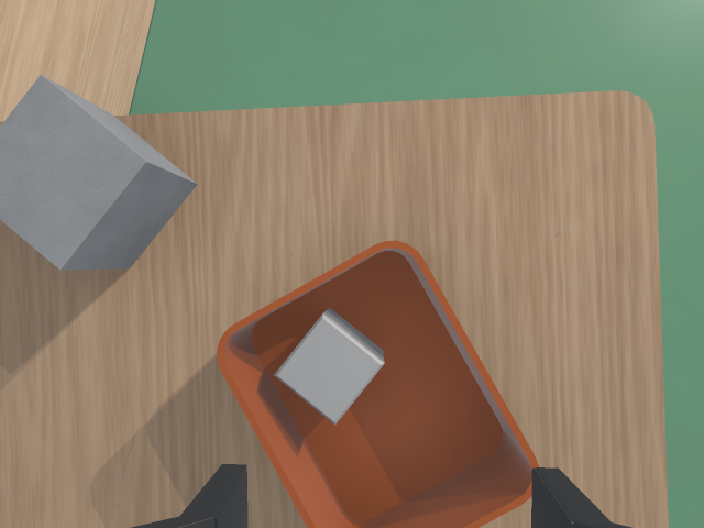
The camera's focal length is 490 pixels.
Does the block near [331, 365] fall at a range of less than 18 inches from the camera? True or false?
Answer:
True
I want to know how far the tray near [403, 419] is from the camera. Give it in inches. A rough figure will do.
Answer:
10 inches
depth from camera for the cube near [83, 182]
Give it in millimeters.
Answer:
199 millimeters
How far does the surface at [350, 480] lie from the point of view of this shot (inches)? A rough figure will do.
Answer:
10 inches
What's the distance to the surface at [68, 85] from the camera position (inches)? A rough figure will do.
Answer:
28 inches
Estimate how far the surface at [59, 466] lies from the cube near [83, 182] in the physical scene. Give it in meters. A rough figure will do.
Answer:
0.16 meters
